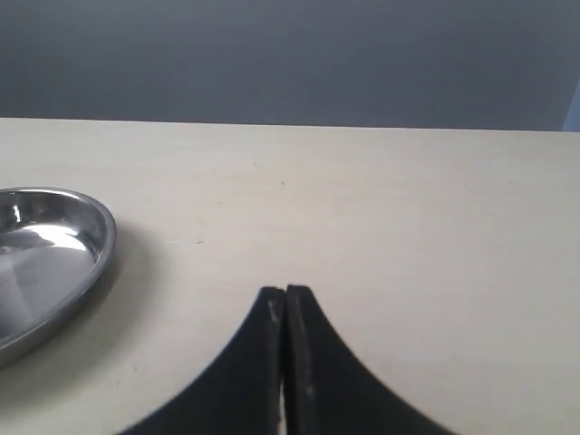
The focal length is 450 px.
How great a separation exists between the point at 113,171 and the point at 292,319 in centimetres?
47.3

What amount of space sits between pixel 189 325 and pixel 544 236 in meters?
0.32

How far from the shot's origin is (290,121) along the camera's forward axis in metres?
0.94

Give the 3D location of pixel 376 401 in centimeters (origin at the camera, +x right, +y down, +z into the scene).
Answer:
(1.3, 3.1, 6.8)

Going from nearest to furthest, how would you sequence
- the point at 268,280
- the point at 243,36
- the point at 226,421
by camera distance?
1. the point at 226,421
2. the point at 268,280
3. the point at 243,36

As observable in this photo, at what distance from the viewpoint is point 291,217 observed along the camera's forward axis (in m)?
0.43

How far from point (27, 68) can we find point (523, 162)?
0.92 metres

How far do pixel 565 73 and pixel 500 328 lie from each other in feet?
2.21

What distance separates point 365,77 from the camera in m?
0.85

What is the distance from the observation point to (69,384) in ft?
0.93

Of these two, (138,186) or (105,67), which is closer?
(138,186)

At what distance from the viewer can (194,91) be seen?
2.988ft

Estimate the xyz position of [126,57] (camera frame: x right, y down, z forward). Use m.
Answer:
(-0.316, -0.276, 0.875)

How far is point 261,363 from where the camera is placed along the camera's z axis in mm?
79

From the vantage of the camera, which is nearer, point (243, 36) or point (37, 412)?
point (37, 412)

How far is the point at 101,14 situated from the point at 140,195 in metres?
0.52

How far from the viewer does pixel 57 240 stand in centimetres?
39.8

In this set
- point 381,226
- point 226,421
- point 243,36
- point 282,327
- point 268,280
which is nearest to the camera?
point 226,421

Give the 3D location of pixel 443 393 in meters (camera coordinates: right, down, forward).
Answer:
(0.095, 0.119, 0.276)

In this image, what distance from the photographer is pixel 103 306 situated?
0.34 m

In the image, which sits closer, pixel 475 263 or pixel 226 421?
pixel 226 421

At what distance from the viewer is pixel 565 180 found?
0.48 m

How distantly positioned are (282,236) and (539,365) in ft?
0.71
